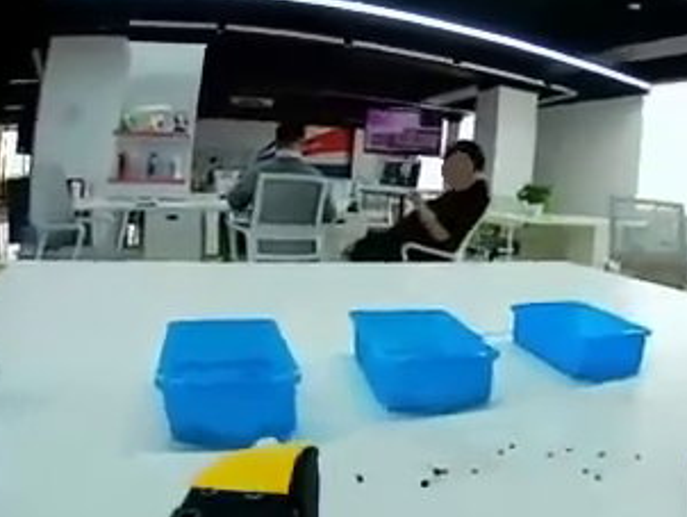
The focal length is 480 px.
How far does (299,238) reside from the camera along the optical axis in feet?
9.55

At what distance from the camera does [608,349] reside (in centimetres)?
47.7

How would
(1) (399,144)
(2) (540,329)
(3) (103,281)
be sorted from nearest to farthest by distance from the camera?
1. (2) (540,329)
2. (3) (103,281)
3. (1) (399,144)

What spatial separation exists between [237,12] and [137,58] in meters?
1.11

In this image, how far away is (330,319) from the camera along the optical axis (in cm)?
71.9

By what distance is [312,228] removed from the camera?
115.55 inches

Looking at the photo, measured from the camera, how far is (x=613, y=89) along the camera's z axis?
4.28 meters

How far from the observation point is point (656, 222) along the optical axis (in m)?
2.08

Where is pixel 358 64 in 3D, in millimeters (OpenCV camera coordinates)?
(75, -2061, 4903)

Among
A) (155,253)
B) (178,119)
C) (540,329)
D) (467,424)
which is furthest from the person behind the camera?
(178,119)

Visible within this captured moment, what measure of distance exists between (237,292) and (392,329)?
39.0 centimetres

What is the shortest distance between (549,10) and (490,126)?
5.390 ft

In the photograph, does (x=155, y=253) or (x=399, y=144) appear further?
(x=399, y=144)

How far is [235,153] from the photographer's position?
515.0cm

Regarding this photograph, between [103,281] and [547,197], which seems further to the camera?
[547,197]

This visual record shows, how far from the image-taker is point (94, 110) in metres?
4.21

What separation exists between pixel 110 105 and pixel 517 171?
4.37m

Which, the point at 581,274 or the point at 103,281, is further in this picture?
the point at 581,274

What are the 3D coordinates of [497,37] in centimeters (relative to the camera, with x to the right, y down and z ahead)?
(128.8, -200.0, 383.4)

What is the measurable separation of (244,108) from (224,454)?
5173 mm

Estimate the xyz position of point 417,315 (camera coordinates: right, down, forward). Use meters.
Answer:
(0.088, 0.069, 0.570)

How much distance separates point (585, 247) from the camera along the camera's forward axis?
4278mm

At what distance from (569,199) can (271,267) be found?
454.8 centimetres
